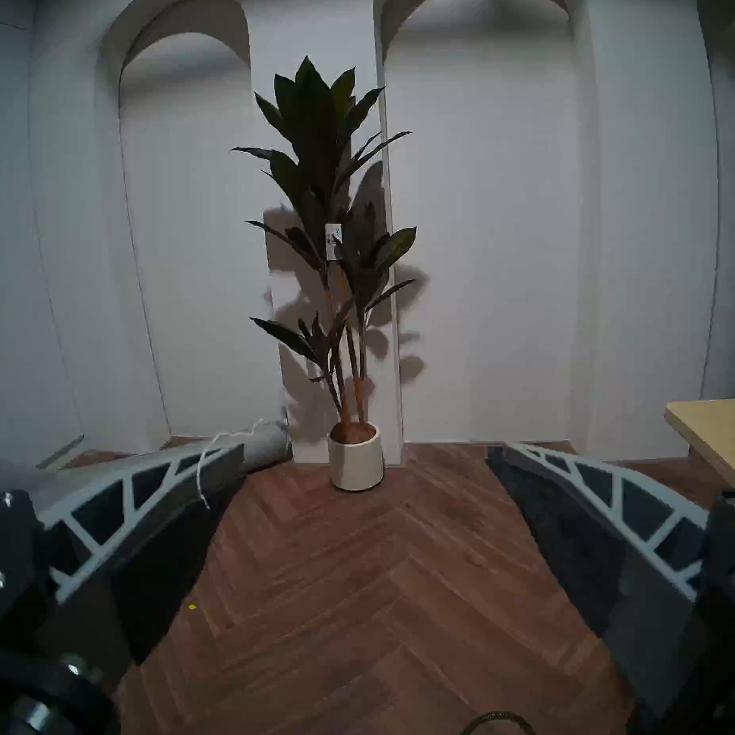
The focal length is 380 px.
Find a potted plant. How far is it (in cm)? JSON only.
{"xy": [318, 117], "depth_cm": 110.8}
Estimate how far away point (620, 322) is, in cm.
143.0
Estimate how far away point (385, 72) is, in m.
1.483
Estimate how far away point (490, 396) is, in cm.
177.2
